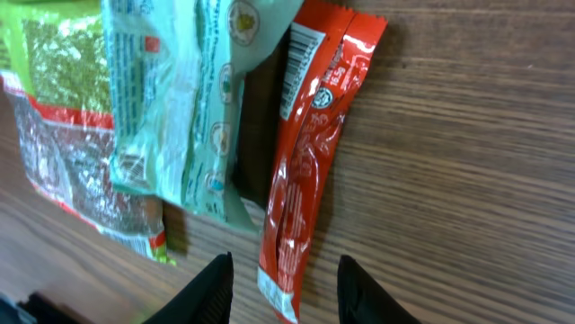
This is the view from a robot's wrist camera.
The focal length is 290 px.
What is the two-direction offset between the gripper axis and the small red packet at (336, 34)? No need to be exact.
Right by 17 mm, up by 69 mm.
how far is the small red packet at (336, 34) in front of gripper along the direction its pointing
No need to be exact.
Roughly 32 mm.
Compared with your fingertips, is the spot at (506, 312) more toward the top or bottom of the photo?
Bottom.
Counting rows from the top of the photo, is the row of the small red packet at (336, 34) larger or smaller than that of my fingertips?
Smaller.
